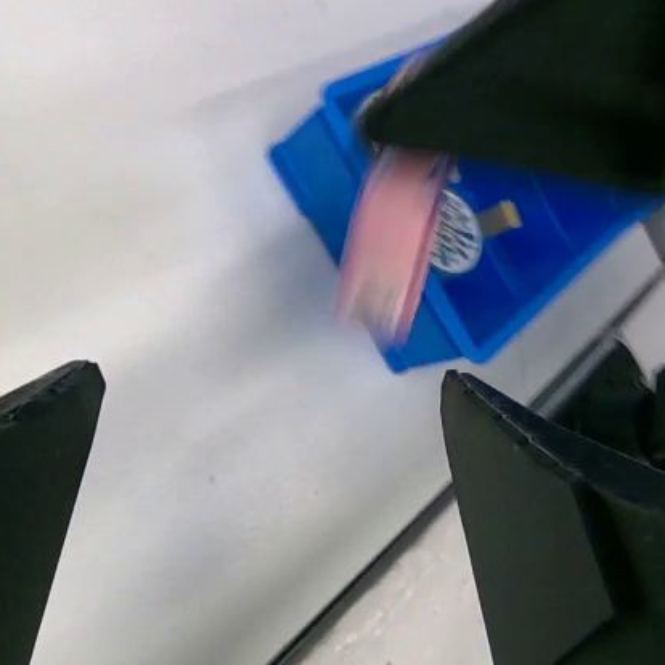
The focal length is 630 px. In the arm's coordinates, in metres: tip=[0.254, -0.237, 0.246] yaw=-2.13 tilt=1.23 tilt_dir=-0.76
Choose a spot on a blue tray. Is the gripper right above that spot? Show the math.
Blue tray: pixel (473, 312)
Spot straight below the gripper: (75, 447)
Error right in the picture: about 0.271 m
Error up in the picture: about 0.110 m
Picture right, in the arm's axes = (cos(yaw), sin(yaw)) = (cos(-2.13), sin(-2.13)) = (-0.531, -0.848)
Picture up, in the arm's axes = (-sin(yaw), cos(yaw)) = (0.848, -0.531)
Move = error right * picture right + error up * picture up = 0.271 * (-0.531, -0.848) + 0.110 * (0.848, -0.531) = (-0.051, -0.288) m
Goal = tip + move = (0.254, -0.237) + (-0.051, -0.288) = (0.203, -0.525) m
Length of the move = sqrt((-0.051)^2 + (-0.288)^2) = 0.292 m
Lined up (within 0.02 m)? 0.292 >= 0.02, so no
